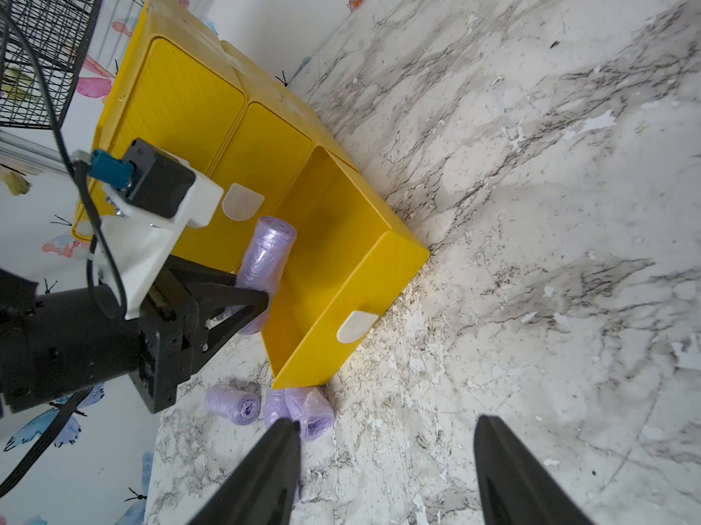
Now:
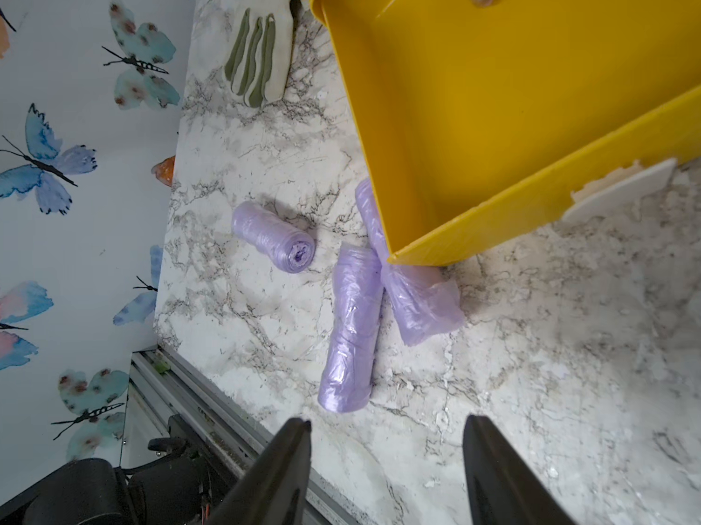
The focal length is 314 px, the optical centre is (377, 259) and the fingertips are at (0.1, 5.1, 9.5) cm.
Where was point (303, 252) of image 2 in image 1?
[251, 407]
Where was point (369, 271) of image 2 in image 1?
[282, 402]
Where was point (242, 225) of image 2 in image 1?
[211, 402]
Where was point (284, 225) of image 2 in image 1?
[239, 392]
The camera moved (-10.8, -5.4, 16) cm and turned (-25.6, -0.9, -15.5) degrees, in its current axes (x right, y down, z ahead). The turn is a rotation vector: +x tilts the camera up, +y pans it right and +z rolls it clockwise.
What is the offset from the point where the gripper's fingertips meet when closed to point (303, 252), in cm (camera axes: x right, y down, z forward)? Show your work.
Match in image 1: (251, 407)
Lens distortion: small
Without the rotation = (251, 407) rotated by (25.6, 0.9, 15.5) degrees = (252, 224)
Shift in x = 252 − 303 = -51 px
Pixels from centre = 252 − 377 = -125 px
Depth = (focal length × move right − pixels from centre × move ahead) / shift = (314 × (-10.8) − (-125) × 16) / (-51) = (-3391.2 − (-2000)) / (-51) = -1391.2 / (-51) = 27.3 cm
Right of the camera = (x − centre x) × depth / focal length = (303 − 377) × 27.3 / 314 = -6.4 cm
Down from the camera = (y − centre y) × depth / focal length = (252 − 259) × 27.3 / 314 = -0.6 cm
Offset = (right, down, depth) − fingertips = (-6.4, -0.6, 27.3) − (0.1, 5.1, 9.5) = (-6.5, -5.7, 17.8) cm
Would the fingertips close on that exact spot? no
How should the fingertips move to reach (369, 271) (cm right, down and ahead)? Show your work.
Match in image 1: (282, 402)
Lens distortion: small
Without the rotation = (282, 402) rotated by (25.6, 0.9, 15.5) degrees = (280, 227)
Shift in x = 280 − 369 = -89 px
Pixels from centre = 280 − 377 = -97 px
Depth = (focal length × move right − pixels from centre × move ahead) / shift = (314 × (-10.8) − (-97) × 16) / (-89) = (-3391.2 − (-1552)) / (-89) = -1839.2 / (-89) = 20.7 cm
Right of the camera = (x − centre x) × depth / focal length = (369 − 377) × 20.7 / 314 = -0.5 cm
Down from the camera = (y − centre y) × depth / focal length = (271 − 259) × 20.7 / 314 = 0.8 cm
Offset = (right, down, depth) − fingertips = (-0.5, 0.8, 20.7) − (0.1, 5.1, 9.5) = (-0.6, -4.3, 11.2) cm
Would the fingertips close on that exact spot? no
